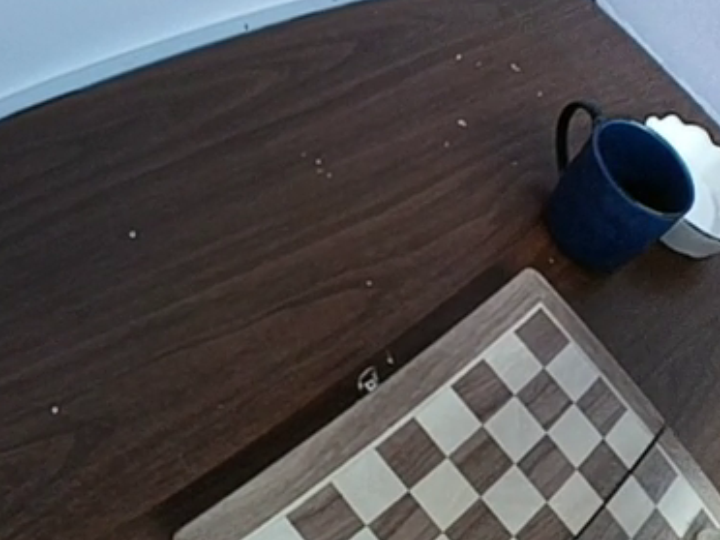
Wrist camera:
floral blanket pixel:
floral blanket not visible
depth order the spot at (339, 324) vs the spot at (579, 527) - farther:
the spot at (339, 324)
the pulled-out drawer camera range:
not in the image
